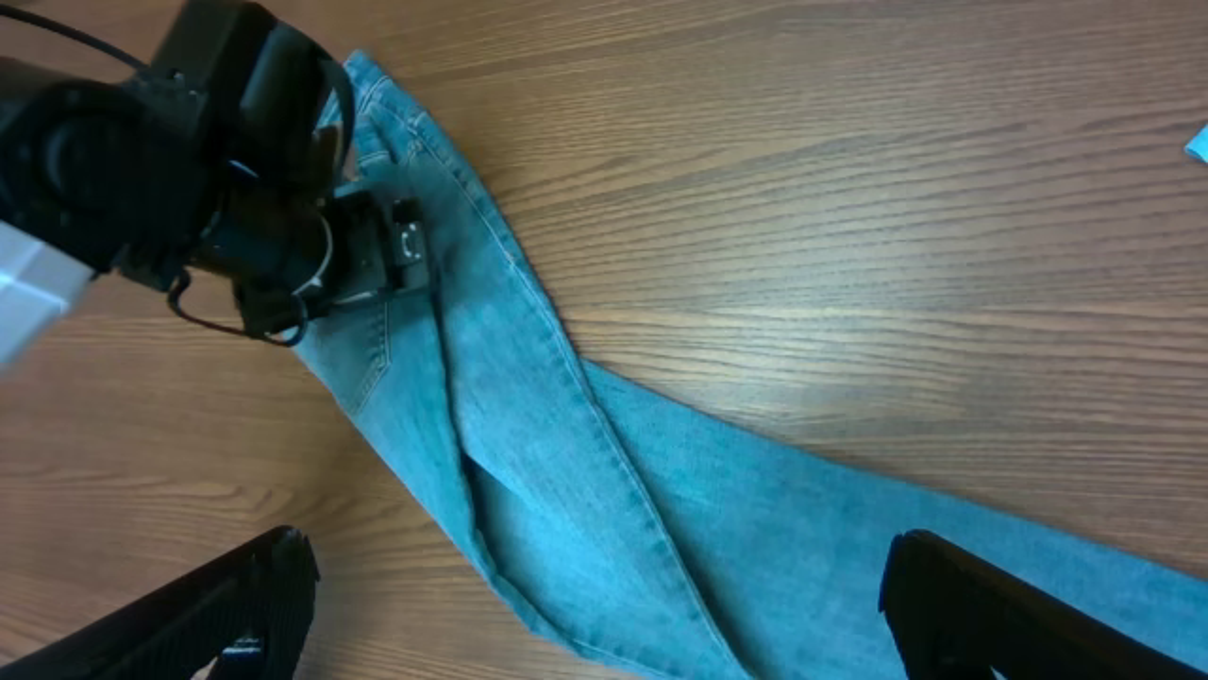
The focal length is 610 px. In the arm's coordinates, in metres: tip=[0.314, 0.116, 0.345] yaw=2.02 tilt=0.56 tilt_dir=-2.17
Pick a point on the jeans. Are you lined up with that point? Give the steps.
Jeans: at (676, 544)
Going straight down, the gripper lands at: (747, 412)
Gap right in the image ≈ -0.050 m
Gap up in the image ≈ -0.097 m
Image right, in the arm's axes = (cos(yaw), sin(yaw)) = (cos(2.02), sin(2.02)) = (-0.434, 0.901)
Image up, in the arm's axes = (-sin(yaw), cos(yaw)) = (-0.901, -0.434)
Move = gap right × image right + gap up × image up = -0.050 × (-0.434, 0.901) + (-0.097) × (-0.901, -0.434) = (0.109, -0.003) m
Target = tip + move = (0.314, 0.116) + (0.109, -0.003) = (0.423, 0.113) m
Distance to move = √(0.109² + (-0.003)²) = 0.109 m
Lined up (within 0.02 m)? 0.109 ≥ 0.02, so no
